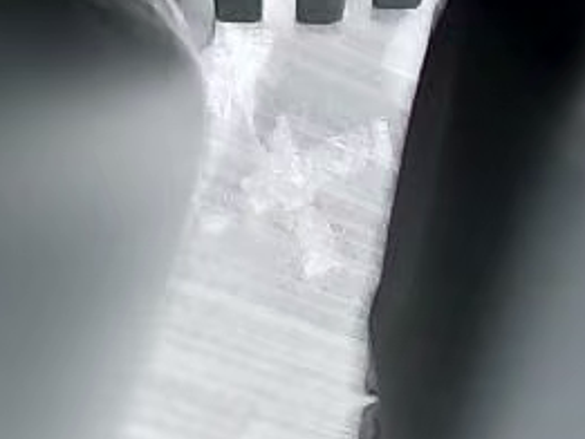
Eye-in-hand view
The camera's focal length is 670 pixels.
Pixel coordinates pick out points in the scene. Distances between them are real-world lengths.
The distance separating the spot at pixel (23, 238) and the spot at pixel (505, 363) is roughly 0.095 m.
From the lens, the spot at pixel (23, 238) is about 0.118 m away.
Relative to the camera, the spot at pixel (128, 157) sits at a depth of 0.122 m.
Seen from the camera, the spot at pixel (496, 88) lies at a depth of 0.045 m.
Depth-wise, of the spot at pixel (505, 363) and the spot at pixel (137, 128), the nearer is the spot at pixel (505, 363).
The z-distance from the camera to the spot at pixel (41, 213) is 0.117 m.
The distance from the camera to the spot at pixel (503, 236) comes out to 0.045 m.
